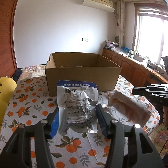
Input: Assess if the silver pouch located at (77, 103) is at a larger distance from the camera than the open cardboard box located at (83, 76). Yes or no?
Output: no
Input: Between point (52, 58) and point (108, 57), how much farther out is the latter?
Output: 163.9 cm
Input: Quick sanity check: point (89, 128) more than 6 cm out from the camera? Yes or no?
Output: yes
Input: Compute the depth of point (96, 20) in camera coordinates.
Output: 161.9 cm
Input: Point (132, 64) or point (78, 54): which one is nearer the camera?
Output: point (78, 54)
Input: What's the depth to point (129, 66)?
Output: 142.9 cm
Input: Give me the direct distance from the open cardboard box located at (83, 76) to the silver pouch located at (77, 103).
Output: 18.3 cm
